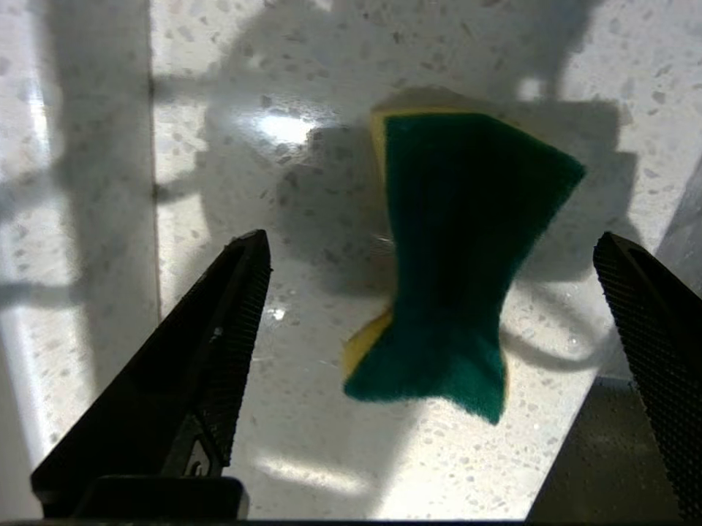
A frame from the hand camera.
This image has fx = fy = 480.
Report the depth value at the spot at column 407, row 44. Close to 0.122 meters.
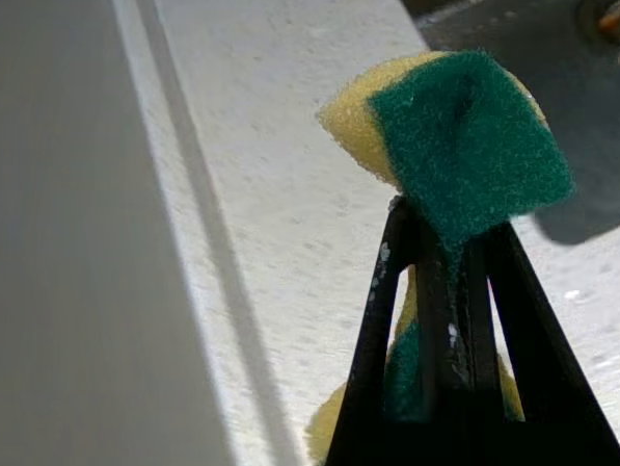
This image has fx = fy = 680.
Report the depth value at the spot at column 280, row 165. Close to 0.345 meters.
